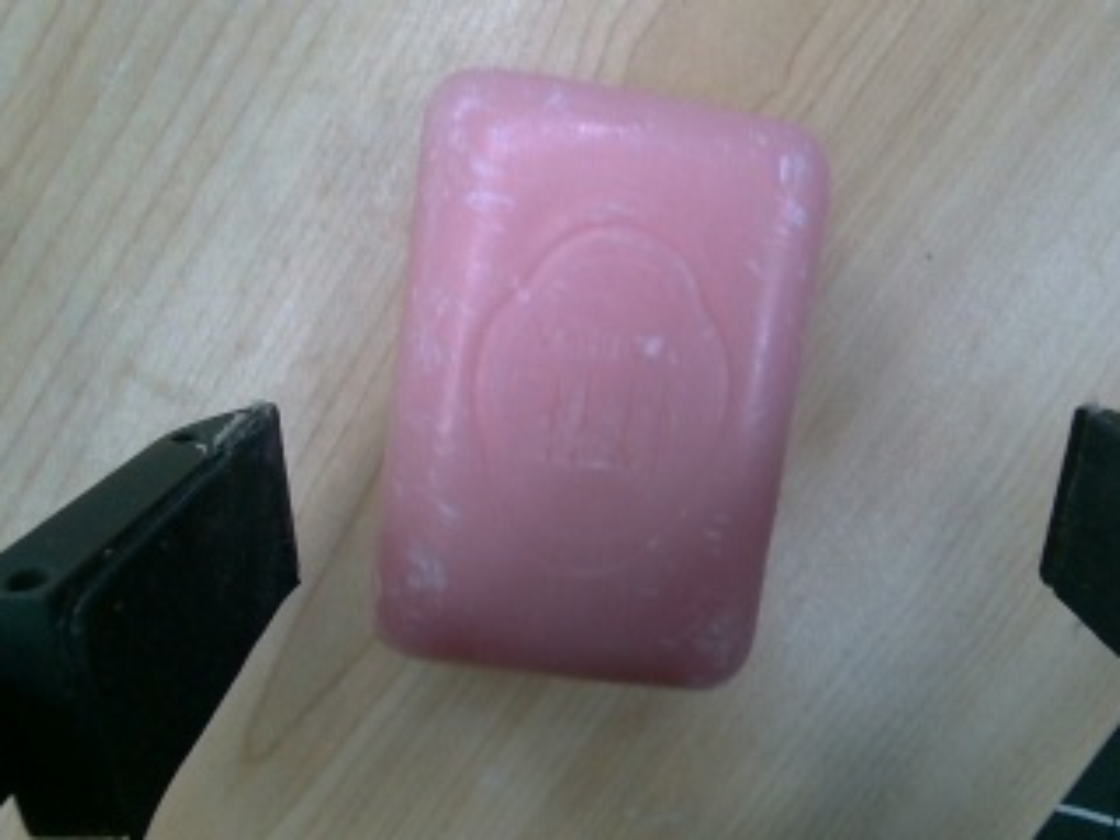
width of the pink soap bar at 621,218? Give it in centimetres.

About 4.9 centimetres

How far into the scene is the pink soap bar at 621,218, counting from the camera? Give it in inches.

About 3.6 inches

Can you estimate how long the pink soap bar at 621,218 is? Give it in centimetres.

About 7.3 centimetres

